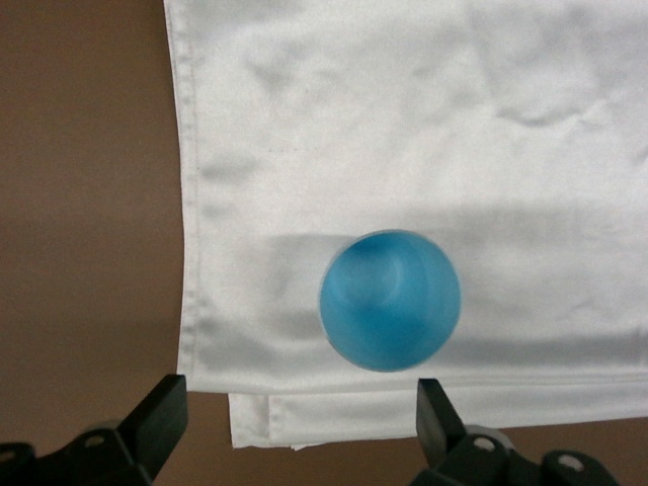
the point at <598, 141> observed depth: 11.3in
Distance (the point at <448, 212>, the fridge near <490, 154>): Fridge not found
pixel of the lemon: Not in this picture
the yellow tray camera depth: Not visible
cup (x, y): <391, 302>
